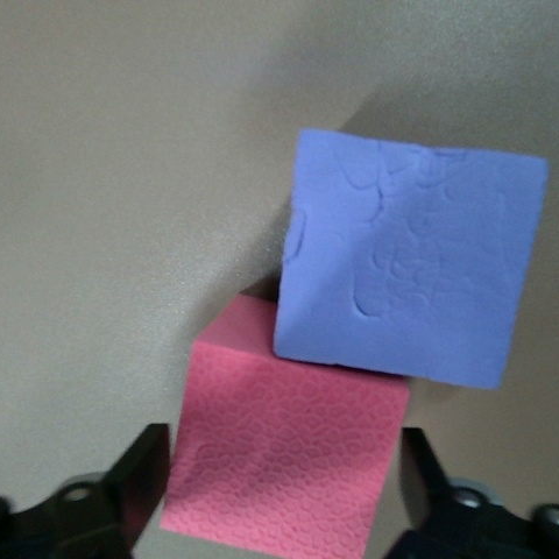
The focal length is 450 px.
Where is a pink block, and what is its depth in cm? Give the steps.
Pixel: (281, 461)
Edge pixels: (183, 406), (392, 459)
Size in pixels = sqrt((392 - 183)^2 + (459 - 406)^2) = 216 px
Actual size: about 5.9 cm
Depth = focal length * actual size / size in pixels = 450 * 5.9 / 216 = 12.3 cm
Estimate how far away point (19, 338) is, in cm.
18.5
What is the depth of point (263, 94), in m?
0.162
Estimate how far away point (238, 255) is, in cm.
17.4
